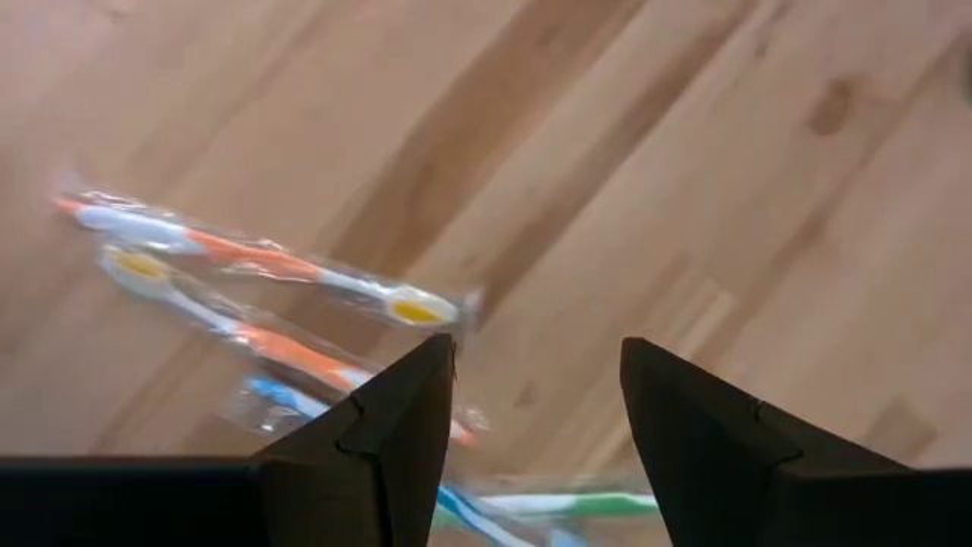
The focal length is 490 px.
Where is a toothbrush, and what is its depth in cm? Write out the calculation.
Location: (413, 306)
Edges: (55, 199), (458, 320)
Size in the image = sqrt((458 - 55)**2 + (320 - 199)**2) = 421 px
Physical size ~ 18.9 cm
Distance from the camera = focal length * physical size / size in the image = 490 * 18.9 / 421 = 22.0 cm
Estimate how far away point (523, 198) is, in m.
0.238
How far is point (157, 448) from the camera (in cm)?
22.0
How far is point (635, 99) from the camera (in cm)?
24.4
